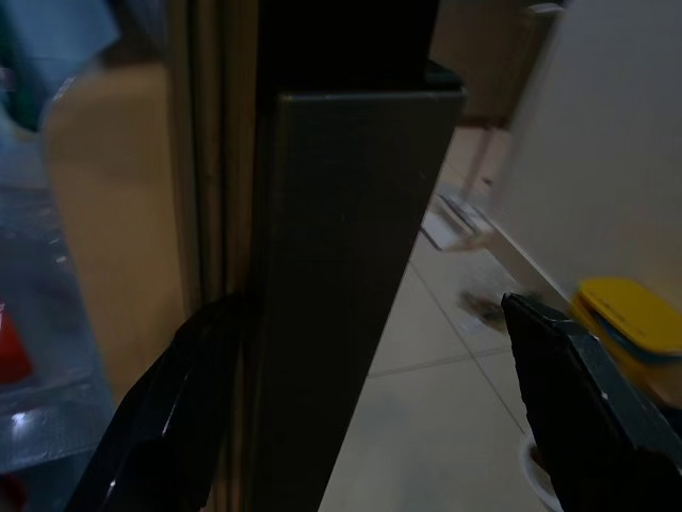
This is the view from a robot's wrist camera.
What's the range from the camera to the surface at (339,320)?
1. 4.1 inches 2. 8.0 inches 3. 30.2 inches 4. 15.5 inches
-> 1.
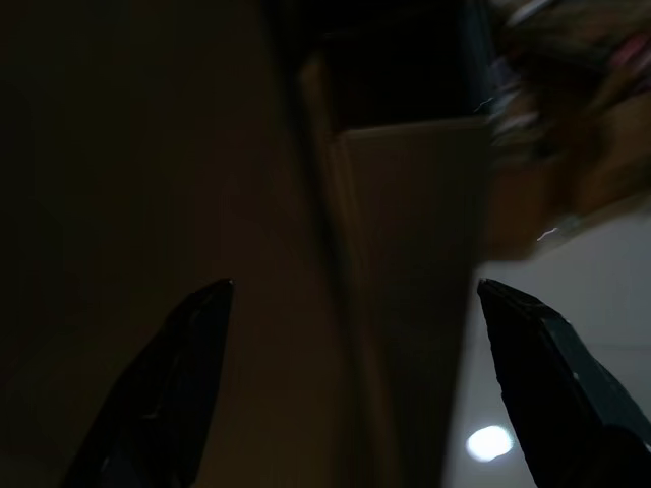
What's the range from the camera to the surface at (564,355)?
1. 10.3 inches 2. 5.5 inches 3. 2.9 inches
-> 3.
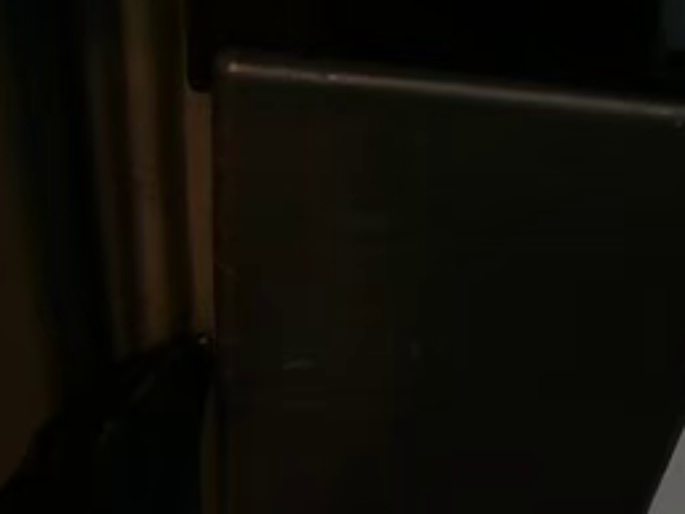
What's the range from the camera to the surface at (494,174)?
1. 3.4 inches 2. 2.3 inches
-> 1.
